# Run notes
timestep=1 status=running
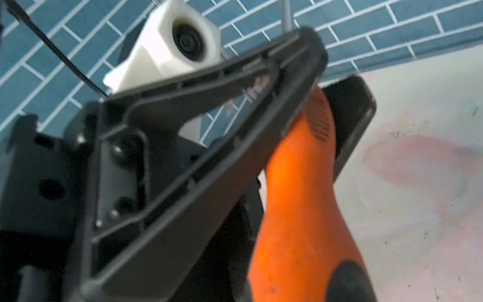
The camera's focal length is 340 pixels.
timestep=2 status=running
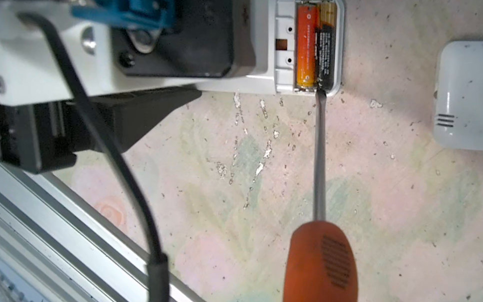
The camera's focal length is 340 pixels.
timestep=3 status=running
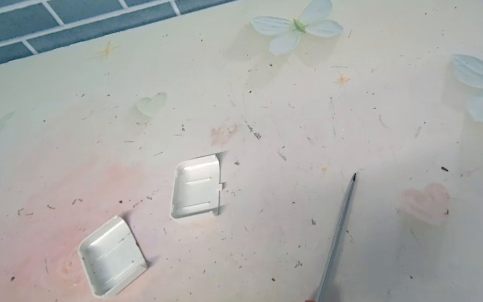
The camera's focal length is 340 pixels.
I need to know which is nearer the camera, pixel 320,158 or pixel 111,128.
pixel 320,158
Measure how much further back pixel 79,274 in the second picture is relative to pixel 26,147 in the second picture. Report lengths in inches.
approx. 6.5 inches
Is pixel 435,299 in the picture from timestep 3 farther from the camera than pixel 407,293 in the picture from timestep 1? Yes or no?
no
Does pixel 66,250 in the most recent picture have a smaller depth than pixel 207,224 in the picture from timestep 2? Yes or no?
no
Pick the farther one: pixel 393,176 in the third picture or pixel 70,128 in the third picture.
pixel 70,128 in the third picture
